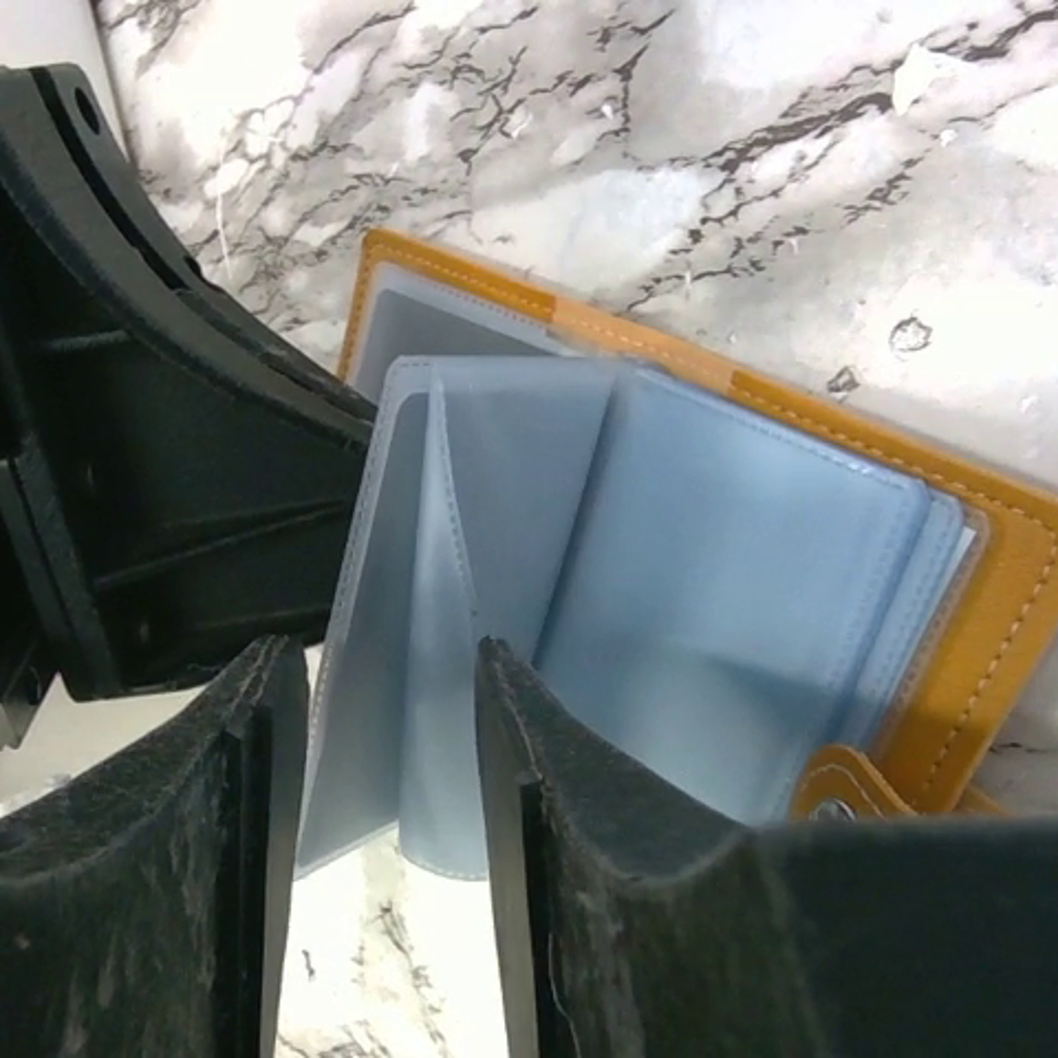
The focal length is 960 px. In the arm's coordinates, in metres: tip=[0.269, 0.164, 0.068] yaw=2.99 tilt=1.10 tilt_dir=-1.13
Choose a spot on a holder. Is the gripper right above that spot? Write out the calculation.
Holder: at (1026, 574)
Where the gripper would land: (388, 655)
Offset right in the image ≈ 0.074 m
Offset up in the image ≈ 0.014 m
Image right, in the arm's axes = (cos(yaw), sin(yaw)) = (cos(2.99), sin(2.99)) = (-0.989, 0.151)
Image up, in the arm's axes = (-sin(yaw), cos(yaw)) = (-0.151, -0.989)
Move = offset right * image right + offset up * image up = 0.074 * (-0.989, 0.151) + 0.014 * (-0.151, -0.989) = (-0.075, -0.003) m
New position = tip + move = (0.269, 0.164) + (-0.075, -0.003) = (0.194, 0.161) m
Length of the move = sqrt((-0.075)^2 + (-0.003)^2) = 0.075 m
Lined up (within 0.02 m)? 0.075 >= 0.02, so no
